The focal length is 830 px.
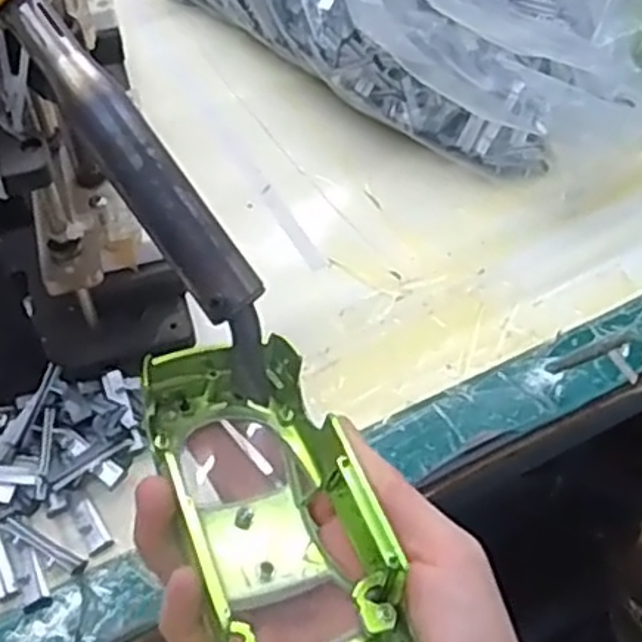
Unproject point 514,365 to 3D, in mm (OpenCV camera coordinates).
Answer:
(97, 20, 425)

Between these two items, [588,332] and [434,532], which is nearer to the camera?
[434,532]

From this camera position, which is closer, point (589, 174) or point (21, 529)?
point (21, 529)

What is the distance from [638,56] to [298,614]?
14.61 inches

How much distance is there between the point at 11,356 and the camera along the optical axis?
39.2 cm

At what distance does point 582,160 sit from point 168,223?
311mm

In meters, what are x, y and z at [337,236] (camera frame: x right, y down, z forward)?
(0.009, -0.050, 0.478)

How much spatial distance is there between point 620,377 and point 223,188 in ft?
0.81

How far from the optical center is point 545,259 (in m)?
0.46

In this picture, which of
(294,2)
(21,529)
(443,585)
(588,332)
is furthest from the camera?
(294,2)

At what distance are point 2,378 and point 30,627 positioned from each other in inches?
4.42

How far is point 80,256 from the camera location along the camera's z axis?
1.165 ft

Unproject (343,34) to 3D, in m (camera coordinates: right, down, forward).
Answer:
(0.013, -0.175, 0.491)

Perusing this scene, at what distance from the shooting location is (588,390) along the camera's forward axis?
416mm

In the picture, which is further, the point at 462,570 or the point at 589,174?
the point at 589,174

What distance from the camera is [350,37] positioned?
0.48 m

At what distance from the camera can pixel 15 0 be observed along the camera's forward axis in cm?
23.6

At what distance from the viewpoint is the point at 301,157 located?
1.691 feet

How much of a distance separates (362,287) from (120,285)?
13.2cm

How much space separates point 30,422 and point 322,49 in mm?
278

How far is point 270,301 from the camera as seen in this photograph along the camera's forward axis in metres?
0.44

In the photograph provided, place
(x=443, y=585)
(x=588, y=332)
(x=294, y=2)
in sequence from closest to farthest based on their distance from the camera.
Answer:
(x=443, y=585), (x=588, y=332), (x=294, y=2)

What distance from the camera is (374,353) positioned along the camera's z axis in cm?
43.1
